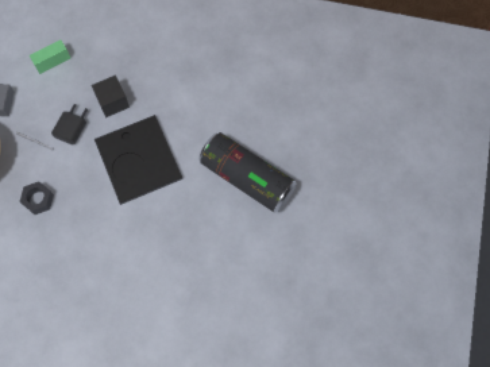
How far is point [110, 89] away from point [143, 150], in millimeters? 101mm
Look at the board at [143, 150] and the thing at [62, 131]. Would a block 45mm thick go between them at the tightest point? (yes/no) no
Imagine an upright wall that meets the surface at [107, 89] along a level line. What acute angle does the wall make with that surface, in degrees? 90°
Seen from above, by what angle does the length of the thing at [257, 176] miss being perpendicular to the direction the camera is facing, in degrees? 35°
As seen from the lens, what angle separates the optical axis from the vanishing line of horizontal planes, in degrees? 71°
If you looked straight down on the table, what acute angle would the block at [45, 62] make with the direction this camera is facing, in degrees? 57°
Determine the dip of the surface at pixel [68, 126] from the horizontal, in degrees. 1°
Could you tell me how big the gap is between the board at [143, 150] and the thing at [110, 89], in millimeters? 29mm
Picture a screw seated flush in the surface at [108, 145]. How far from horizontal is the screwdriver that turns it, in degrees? 90°
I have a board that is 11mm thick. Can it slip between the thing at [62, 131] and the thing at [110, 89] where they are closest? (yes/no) yes
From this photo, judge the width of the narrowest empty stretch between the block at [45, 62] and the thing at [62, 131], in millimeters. 77mm
